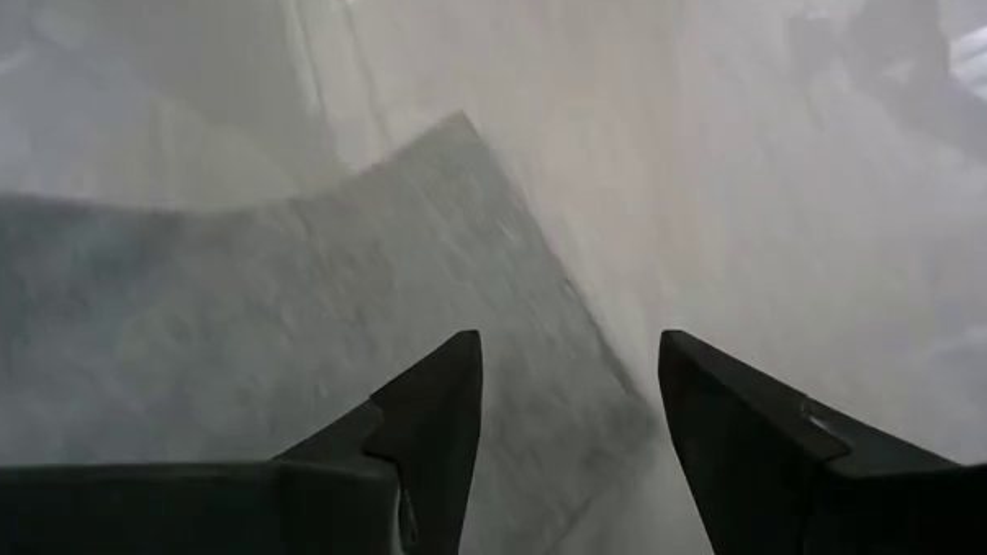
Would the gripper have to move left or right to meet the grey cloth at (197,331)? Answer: Left, no doubt.
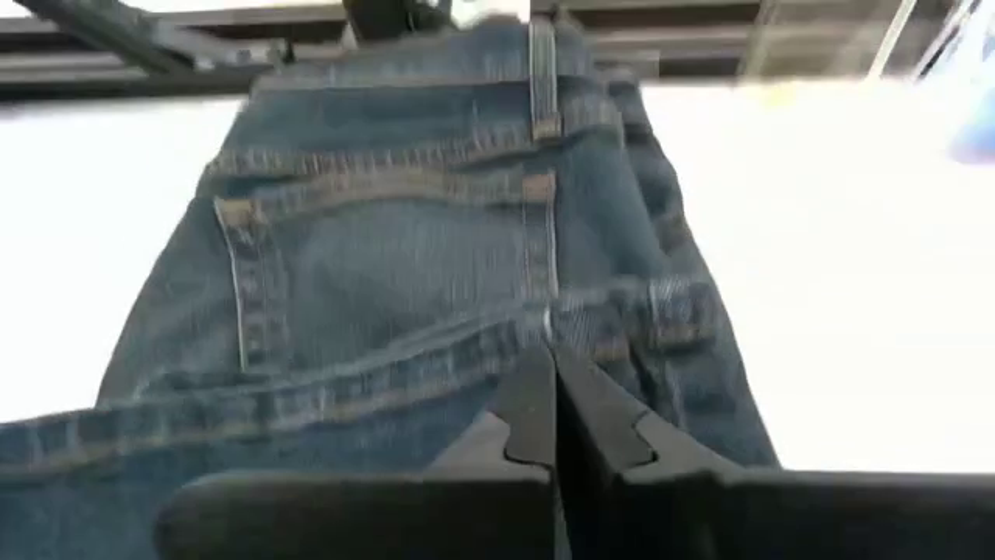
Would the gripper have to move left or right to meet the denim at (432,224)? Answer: Left, no doubt.
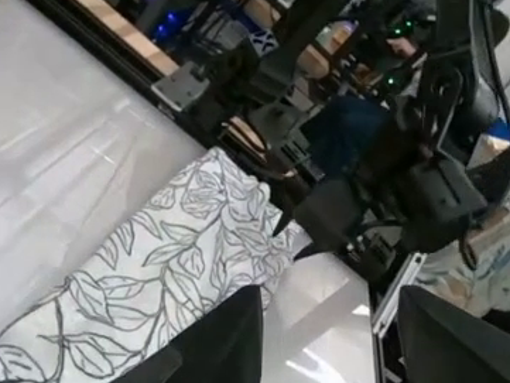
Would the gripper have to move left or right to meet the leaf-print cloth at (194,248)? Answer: Left, no doubt.
